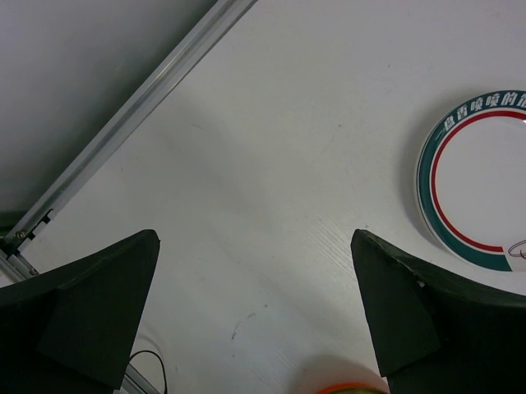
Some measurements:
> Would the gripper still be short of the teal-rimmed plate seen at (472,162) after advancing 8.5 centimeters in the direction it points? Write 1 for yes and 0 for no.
1
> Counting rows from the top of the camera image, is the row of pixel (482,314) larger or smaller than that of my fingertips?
The row number is larger for pixel (482,314).
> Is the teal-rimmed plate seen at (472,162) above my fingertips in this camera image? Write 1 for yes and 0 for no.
1.
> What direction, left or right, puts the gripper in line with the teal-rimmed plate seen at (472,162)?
My answer: right.
